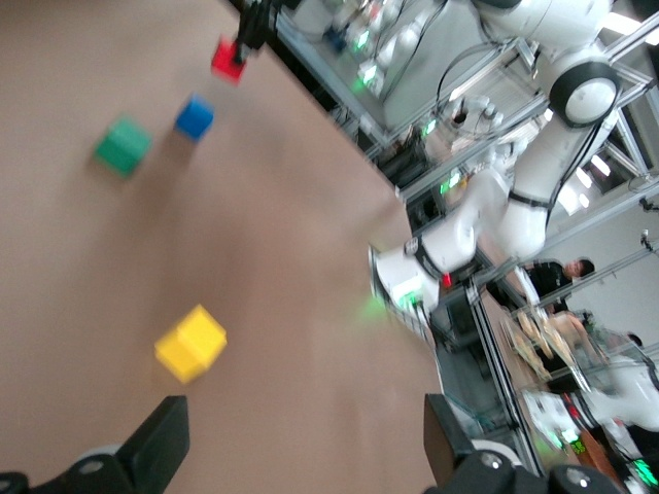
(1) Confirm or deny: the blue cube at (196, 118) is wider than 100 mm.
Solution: No
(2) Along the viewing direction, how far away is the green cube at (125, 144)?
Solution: Around 531 mm
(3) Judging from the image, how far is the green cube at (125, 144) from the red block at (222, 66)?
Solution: Around 311 mm
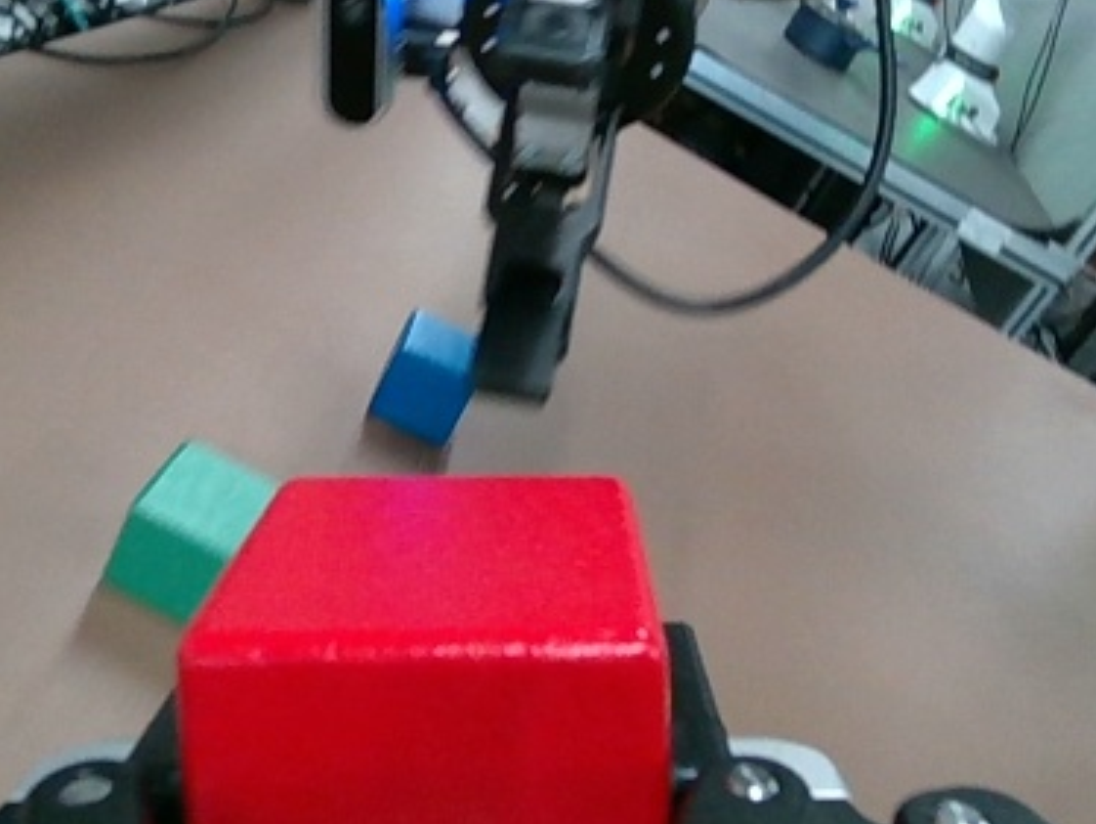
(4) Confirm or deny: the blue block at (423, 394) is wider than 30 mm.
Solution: Yes
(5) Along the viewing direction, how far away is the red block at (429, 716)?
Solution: Around 113 mm
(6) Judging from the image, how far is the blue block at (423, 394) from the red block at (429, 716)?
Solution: Around 540 mm
